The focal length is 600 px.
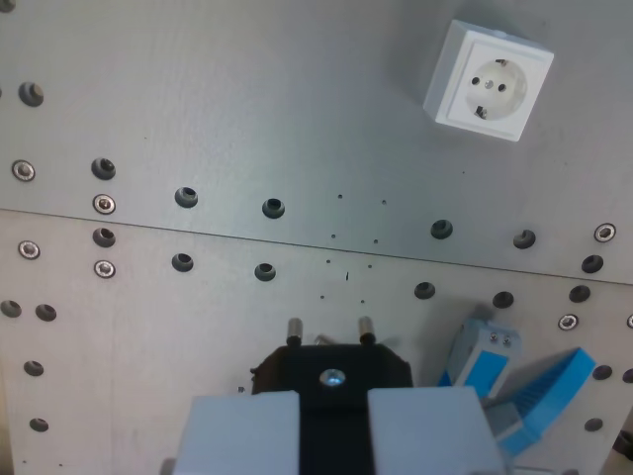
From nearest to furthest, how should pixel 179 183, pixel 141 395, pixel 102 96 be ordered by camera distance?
pixel 102 96 < pixel 179 183 < pixel 141 395

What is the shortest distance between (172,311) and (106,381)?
4.14 inches

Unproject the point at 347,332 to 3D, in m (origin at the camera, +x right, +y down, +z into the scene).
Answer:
(0.027, 0.076, 0.545)

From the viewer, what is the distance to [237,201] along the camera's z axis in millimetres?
484

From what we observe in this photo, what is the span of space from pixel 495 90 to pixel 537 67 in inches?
1.24

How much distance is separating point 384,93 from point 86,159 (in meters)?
0.234

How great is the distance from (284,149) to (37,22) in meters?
0.193

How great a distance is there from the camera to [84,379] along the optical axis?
568 millimetres

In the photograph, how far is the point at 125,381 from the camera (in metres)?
0.569

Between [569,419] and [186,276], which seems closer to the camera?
[186,276]

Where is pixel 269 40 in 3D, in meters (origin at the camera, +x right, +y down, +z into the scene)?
(-0.034, -0.148, 0.427)

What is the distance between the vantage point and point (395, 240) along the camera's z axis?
501mm

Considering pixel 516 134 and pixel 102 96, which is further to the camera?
pixel 102 96

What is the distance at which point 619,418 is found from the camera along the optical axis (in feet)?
1.956

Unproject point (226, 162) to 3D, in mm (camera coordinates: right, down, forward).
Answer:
(-71, -68, 469)

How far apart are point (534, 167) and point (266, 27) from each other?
230mm

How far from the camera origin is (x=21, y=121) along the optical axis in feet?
1.490

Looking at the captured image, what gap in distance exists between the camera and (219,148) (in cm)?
46.4

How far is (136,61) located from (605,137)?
13.91 inches

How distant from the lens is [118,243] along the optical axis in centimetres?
50.2

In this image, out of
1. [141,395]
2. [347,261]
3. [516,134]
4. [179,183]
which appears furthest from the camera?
[141,395]

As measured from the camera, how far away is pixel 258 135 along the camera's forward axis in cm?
45.8
